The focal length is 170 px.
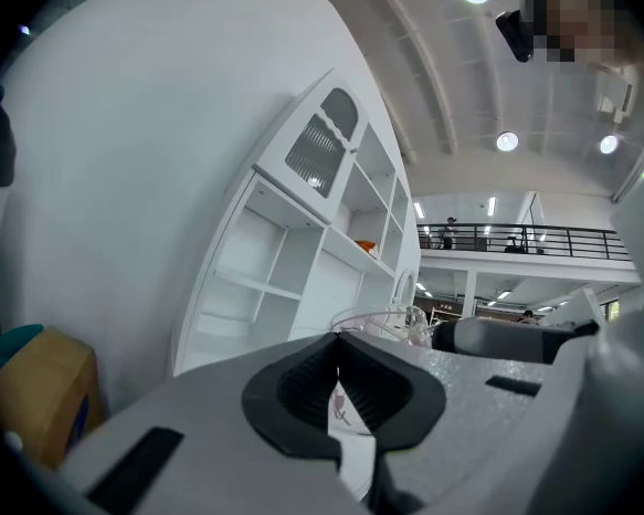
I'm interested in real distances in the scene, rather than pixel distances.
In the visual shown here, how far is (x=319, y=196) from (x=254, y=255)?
1.128 feet

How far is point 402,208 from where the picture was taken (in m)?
1.101

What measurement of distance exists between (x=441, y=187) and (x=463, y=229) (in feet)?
4.447

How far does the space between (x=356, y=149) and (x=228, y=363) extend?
2.493 ft

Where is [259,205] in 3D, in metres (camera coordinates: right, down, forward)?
(-0.213, -0.175, 0.530)

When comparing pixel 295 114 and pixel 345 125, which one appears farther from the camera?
pixel 345 125

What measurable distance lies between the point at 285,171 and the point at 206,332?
598 mm

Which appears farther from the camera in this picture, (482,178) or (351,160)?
(482,178)

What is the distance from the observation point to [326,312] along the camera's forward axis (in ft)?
3.084

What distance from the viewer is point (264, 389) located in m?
0.052

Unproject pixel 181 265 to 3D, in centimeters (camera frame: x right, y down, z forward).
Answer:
(-46.0, 3.0, 46.4)

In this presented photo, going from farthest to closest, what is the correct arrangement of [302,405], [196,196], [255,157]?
1. [196,196]
2. [255,157]
3. [302,405]

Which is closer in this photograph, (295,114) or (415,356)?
(415,356)

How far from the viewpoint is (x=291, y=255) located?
0.628 meters

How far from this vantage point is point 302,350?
83 mm

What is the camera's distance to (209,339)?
0.484 metres

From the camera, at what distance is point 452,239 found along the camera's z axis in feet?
11.813

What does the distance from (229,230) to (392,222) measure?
935mm

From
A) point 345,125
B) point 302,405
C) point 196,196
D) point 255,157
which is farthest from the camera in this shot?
point 345,125

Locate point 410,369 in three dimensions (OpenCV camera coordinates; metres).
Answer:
(0.037, 0.049, 0.059)

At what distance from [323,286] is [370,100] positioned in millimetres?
1539

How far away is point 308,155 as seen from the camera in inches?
18.53

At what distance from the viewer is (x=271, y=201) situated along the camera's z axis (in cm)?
47.8
